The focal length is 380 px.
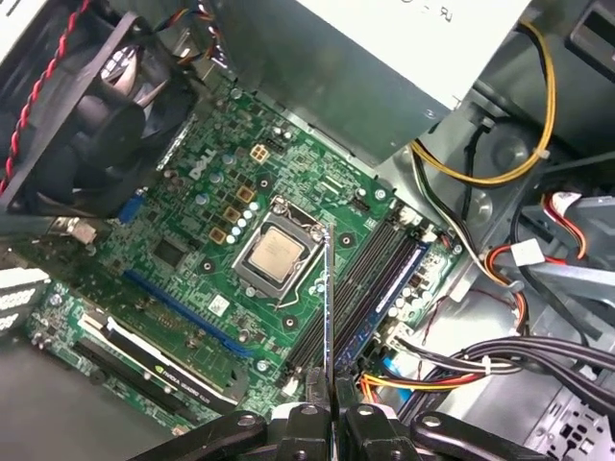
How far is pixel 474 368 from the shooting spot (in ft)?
0.781

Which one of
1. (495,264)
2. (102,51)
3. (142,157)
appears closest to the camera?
(102,51)

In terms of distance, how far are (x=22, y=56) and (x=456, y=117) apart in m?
0.279

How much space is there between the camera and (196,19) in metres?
0.226

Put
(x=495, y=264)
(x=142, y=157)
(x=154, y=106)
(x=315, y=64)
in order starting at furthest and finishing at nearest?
(x=495, y=264) → (x=142, y=157) → (x=154, y=106) → (x=315, y=64)

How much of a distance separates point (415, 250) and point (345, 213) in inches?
2.29

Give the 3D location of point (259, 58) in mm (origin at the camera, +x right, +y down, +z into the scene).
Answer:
(-28, -107, 229)

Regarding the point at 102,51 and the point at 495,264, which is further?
the point at 495,264

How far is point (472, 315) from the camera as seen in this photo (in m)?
0.310

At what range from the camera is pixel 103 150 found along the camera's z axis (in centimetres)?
18.0

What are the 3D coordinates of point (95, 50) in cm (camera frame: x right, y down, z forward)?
(-8.0, -7.1, 14.4)

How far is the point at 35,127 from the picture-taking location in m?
0.139

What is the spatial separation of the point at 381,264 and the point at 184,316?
0.491 feet

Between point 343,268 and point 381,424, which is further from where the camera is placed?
point 343,268

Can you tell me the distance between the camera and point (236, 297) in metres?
0.288

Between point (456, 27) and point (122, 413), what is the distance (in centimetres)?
31.6

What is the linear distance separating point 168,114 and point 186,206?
0.079 metres

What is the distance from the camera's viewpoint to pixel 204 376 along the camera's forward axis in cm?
21.6

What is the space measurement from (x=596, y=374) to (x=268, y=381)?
23.0 cm

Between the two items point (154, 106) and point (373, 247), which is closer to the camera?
point (154, 106)

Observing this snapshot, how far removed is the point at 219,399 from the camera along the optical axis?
21.8 cm

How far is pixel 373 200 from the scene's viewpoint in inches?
11.42

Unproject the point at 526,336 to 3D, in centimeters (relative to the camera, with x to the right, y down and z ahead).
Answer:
(14.1, 6.5, 24.3)
